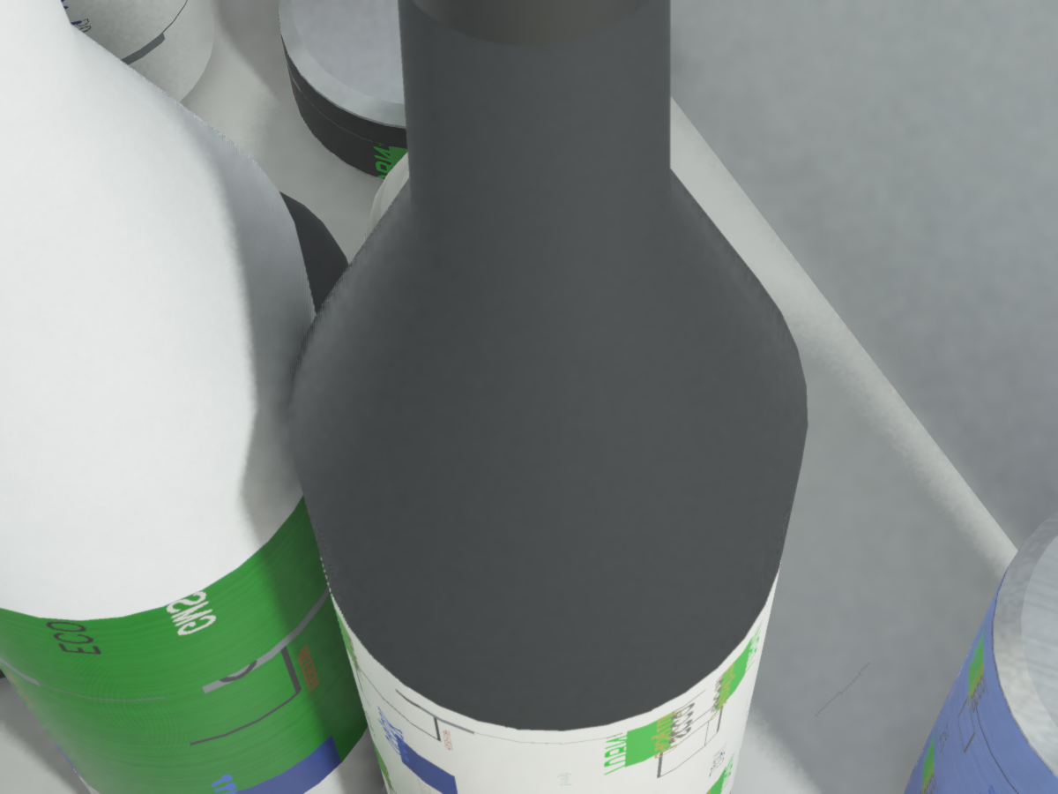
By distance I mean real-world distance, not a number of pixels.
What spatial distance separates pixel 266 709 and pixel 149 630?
0.053 meters

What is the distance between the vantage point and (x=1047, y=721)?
1.059ft

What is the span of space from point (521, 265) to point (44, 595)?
4.52 inches

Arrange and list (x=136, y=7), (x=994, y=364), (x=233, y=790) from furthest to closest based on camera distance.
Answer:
(x=136, y=7) > (x=994, y=364) > (x=233, y=790)

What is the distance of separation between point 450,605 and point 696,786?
105 millimetres

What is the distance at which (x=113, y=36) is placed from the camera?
500 mm

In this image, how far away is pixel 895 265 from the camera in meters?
0.460

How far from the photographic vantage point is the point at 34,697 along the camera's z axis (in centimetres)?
35.3

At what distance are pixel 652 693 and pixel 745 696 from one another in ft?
0.172

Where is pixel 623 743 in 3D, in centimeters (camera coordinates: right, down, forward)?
(1.5, 5.5, 30.4)

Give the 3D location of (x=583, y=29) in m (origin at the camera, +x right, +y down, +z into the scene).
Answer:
(0.005, -0.036, 0.188)

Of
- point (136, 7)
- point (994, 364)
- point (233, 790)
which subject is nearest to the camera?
point (233, 790)

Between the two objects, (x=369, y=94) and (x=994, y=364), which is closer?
(x=994, y=364)

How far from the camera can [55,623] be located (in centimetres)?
30.7

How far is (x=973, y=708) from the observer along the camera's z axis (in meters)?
0.351

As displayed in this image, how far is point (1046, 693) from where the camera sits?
325mm

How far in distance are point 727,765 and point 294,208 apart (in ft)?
0.576

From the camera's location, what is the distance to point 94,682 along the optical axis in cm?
33.0

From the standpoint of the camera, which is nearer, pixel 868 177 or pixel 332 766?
pixel 332 766

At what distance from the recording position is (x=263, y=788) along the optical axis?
0.390 meters

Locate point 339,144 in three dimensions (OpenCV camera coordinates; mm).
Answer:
(-51, -68, 521)

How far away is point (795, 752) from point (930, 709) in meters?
0.034
